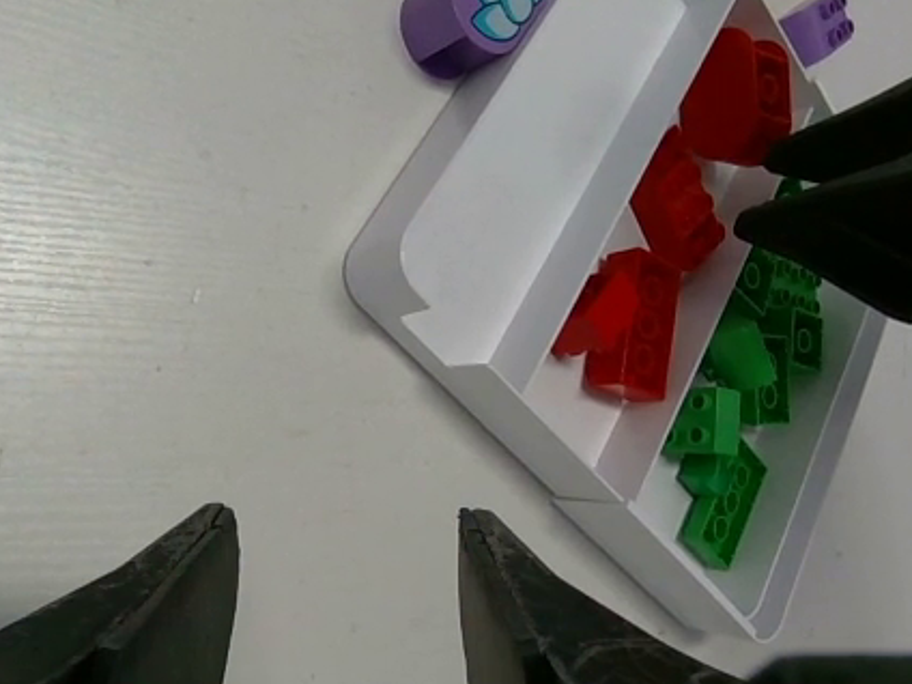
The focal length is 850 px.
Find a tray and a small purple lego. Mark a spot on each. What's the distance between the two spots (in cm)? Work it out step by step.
Tray: pixel (540, 186), depth ≈ 37.6 cm
Small purple lego: pixel (816, 26), depth ≈ 48.7 cm
Offset in the image plane ≈ 22.3 cm
Depth offset = 48.7 - 37.6 = 11.1 cm
Distance = √(offset in the image plane² + depth offset²) = √(22.3² + 11.1²) = 24.9 cm
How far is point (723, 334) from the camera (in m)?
0.402
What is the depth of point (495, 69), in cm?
33.1
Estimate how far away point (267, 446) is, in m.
0.302
